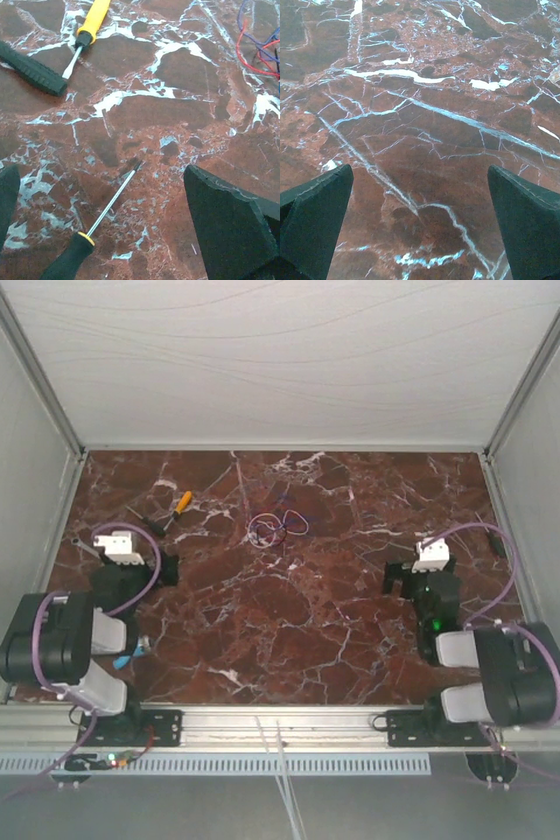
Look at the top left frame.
Depth-wise, along the approach, the orange-handled screwdriver at <91, 19> lies in front of the fingers by 18 centimetres.
From the lens, the black-and-yellow screwdriver at <66, 266> is about 16 centimetres away.
To center on the black-and-yellow screwdriver at <66, 266>, the arm must translate left.
